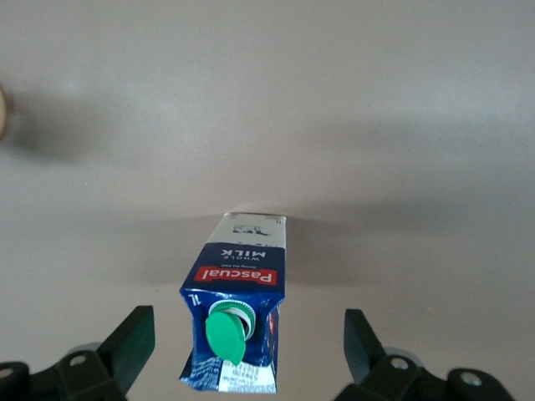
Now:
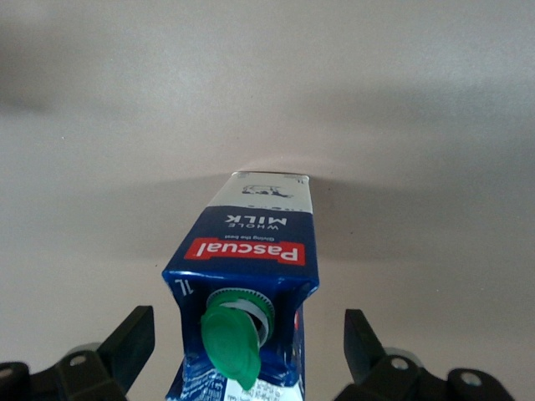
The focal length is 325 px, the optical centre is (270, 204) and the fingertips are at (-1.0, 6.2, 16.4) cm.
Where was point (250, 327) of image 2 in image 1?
[239, 326]
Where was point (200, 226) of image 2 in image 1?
[203, 258]
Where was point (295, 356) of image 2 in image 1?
[269, 348]
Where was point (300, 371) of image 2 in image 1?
[272, 358]
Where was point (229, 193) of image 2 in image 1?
[223, 232]
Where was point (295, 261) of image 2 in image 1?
[269, 282]
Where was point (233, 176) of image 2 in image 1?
[225, 217]
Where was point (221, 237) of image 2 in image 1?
[219, 266]
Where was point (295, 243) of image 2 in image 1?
[270, 270]
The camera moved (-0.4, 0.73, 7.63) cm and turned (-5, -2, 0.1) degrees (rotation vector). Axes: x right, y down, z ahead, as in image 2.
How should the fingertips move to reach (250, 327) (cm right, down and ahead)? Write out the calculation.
In image 1: (239, 326)
Lens distortion: small
Corrected for the turn = (239, 326) rotated by (5, 2, -0.1) degrees = (251, 294)
Shift in y = 294 - 327 = -33 px
Pixels from centre = 294 - 204 = 90 px
Depth = (focal length * move down - pixels from centre * move ahead) / shift = (325 * 0.73 - 90 * 7.63) / (-33) = (237.25 - 686.7) / (-33) = -449.45 / (-33) = 13.6 cm
Right of the camera = (x - centre x) * depth / focal length = (250 - 270) * 13.6 / 325 = -0.8 cm
Down from the camera = (y - centre y) * depth / focal length = (327 - 204) * 13.6 / 325 = 5.1 cm
Offset = (right, down, depth) - fingertips = (-0.8, 5.1, 13.6) - (-1.0, 6.2, 16.4) = (0.2, -1.1, -2.8) cm
If I closed now, would that point be between the fingertips? maybe
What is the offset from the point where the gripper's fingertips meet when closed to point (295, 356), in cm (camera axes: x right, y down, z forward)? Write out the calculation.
In image 1: (269, 348)
Lens distortion: small
Corrected for the turn = (269, 348) rotated by (5, 2, -0.1) degrees = (280, 315)
Shift in y = 315 - 356 = -41 px
Pixels from centre = 315 - 204 = 111 px
Depth = (focal length * move down - pixels from centre * move ahead) / shift = (325 * 0.73 - 111 * 7.63) / (-41) = (237.25 - 846.93) / (-41) = -609.68 / (-41) = 14.9 cm
Right of the camera = (x - centre x) * depth / focal length = (295 - 270) * 14.9 / 325 = 1.1 cm
Down from the camera = (y - centre y) * depth / focal length = (356 - 204) * 14.9 / 325 = 7.0 cm
Offset = (right, down, depth) - fingertips = (1.1, 7.0, 14.9) - (-1.0, 6.2, 16.4) = (2.1, 0.8, -1.5) cm
If I closed now, would that point be between the fingertips? maybe
